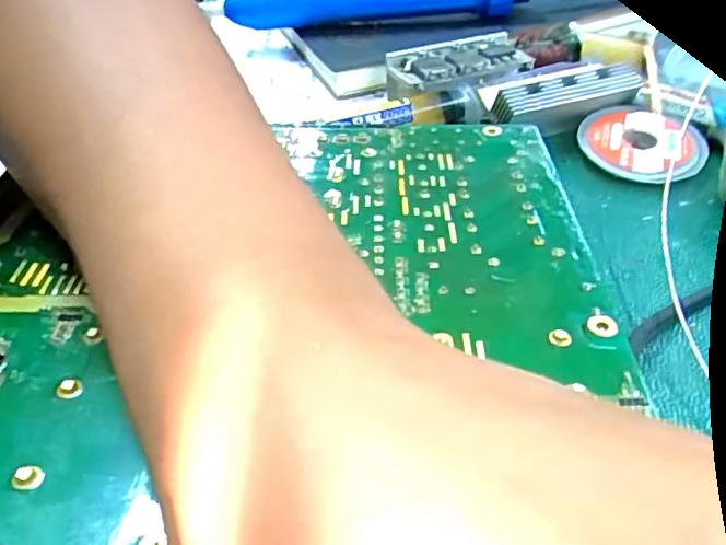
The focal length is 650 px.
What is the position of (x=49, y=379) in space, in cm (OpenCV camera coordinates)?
(-7.4, 2.5, 15.4)

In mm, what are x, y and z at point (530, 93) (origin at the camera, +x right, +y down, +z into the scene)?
(76, -81, 295)

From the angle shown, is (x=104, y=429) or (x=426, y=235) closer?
(x=104, y=429)

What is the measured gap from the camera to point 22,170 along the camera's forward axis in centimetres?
18.4

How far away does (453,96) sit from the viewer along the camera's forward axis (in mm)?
319

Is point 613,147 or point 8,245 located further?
point 613,147

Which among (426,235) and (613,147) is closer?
(426,235)

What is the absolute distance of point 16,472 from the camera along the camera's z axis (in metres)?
0.133

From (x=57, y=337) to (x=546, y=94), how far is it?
22.9 centimetres

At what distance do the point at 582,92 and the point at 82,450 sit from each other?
26.0 centimetres

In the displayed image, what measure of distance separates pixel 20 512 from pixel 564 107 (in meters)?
0.267

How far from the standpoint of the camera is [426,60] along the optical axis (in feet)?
1.059

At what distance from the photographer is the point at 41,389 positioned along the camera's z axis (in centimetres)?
15.3

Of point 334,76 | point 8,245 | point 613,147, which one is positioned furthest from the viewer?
point 334,76

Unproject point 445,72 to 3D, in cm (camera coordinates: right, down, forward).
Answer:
(4.0, -9.8, 31.8)

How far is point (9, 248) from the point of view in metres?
0.194

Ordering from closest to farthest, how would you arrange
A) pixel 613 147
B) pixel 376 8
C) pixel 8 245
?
pixel 8 245 < pixel 613 147 < pixel 376 8

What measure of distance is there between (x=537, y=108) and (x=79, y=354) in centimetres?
22.3

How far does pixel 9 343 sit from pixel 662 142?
0.268 metres

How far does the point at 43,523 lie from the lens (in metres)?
0.125

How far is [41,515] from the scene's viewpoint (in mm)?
127

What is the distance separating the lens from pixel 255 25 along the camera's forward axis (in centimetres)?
38.5

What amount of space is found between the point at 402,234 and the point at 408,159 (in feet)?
0.157
